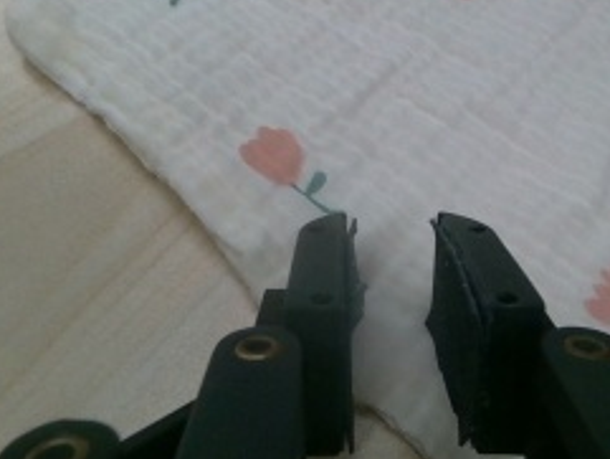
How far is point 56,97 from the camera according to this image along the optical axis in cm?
14.1

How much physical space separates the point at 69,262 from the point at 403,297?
7.1 cm

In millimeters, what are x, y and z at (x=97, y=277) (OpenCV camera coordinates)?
(-43, 10, 118)

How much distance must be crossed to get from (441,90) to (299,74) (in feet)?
0.13

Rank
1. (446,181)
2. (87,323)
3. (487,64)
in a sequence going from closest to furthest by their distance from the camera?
(87,323) < (446,181) < (487,64)

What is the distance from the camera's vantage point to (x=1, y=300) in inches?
4.52

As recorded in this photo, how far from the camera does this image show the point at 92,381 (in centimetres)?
10.8

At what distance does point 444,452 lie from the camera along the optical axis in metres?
0.10

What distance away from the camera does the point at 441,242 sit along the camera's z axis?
0.09 m

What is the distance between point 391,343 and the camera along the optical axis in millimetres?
110

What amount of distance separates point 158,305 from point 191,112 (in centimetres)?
5.1

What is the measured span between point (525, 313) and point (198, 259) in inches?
2.86

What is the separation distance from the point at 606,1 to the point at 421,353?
138mm

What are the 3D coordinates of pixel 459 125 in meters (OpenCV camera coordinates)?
(0.041, -0.027, 0.143)

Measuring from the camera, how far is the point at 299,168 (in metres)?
0.13

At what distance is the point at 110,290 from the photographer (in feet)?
0.38

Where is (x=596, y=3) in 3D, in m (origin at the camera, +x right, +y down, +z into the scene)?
(0.094, -0.073, 0.171)

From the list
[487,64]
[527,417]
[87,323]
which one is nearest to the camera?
[527,417]

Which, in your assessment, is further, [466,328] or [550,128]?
[550,128]

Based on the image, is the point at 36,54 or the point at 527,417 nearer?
the point at 527,417

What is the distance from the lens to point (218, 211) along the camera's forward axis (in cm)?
12.6

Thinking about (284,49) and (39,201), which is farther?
(284,49)
